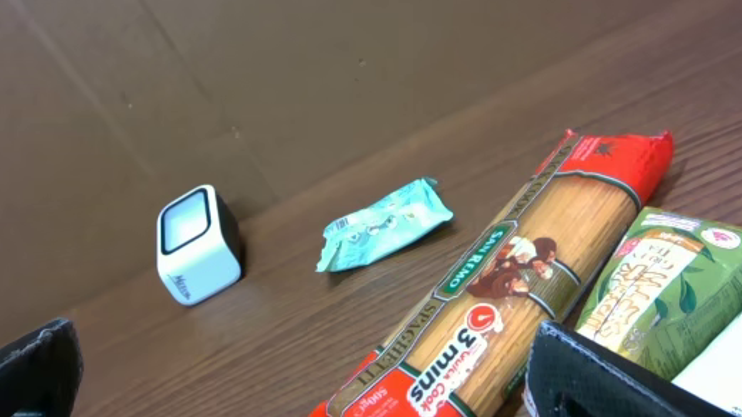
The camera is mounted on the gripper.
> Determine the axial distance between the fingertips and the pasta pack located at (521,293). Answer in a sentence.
The approach depth from the fingertips to the pasta pack located at (521,293) is about 5.9 inches.
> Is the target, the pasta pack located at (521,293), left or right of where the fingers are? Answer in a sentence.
To bring the tool in line with the pasta pack located at (521,293), nudge it right.
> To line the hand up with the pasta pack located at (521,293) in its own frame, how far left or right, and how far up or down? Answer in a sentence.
In the end effector's frame, pointing the fingers straight at the pasta pack located at (521,293) calls for a shift of 5.1 inches right and 4.2 inches down.
